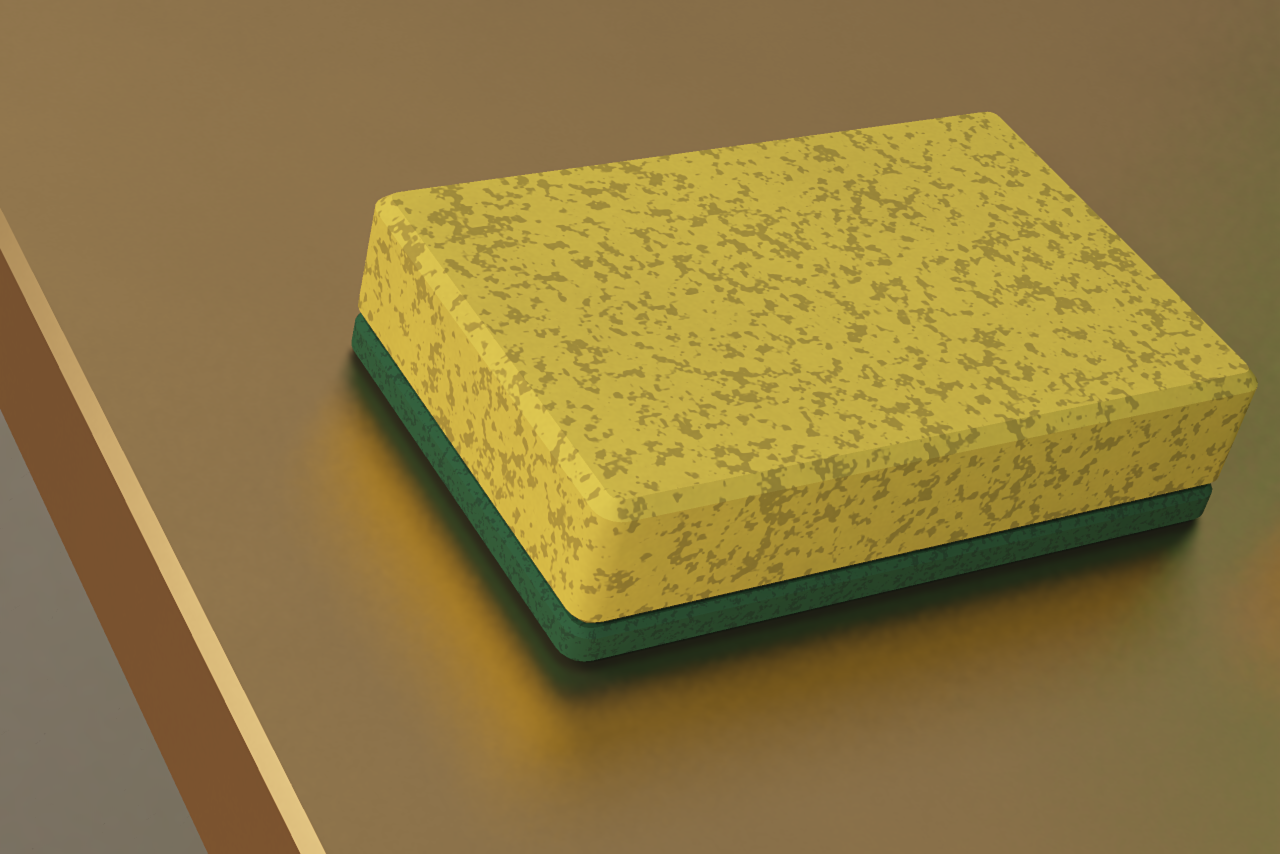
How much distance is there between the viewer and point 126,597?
1.264 feet

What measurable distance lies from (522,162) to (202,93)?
5.2cm

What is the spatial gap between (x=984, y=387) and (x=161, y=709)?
119mm

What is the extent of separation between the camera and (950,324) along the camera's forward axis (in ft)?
1.309

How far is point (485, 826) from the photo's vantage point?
0.344 m

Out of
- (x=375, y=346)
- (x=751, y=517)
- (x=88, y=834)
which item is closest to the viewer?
(x=751, y=517)

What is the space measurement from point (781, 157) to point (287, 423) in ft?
0.280

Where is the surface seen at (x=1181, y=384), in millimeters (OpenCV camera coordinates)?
(76, -6, 399)

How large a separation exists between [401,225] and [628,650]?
68 mm

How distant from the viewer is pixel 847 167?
1.397 ft

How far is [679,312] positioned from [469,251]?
1.18 inches

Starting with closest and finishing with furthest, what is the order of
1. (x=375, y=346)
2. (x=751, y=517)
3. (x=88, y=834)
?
(x=751, y=517), (x=375, y=346), (x=88, y=834)

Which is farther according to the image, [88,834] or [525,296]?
[88,834]

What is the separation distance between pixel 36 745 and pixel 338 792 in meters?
0.603

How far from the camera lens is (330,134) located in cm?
45.4

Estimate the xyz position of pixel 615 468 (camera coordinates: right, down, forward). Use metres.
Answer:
(-0.003, 0.005, 0.359)

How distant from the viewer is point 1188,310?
414 mm

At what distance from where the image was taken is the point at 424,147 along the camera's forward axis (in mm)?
456

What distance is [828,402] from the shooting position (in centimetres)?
37.9

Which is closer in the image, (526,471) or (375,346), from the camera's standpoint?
(526,471)

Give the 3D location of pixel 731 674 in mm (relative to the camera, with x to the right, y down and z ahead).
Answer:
(12, 33, 374)

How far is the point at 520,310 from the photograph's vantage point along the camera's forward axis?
1.250 feet
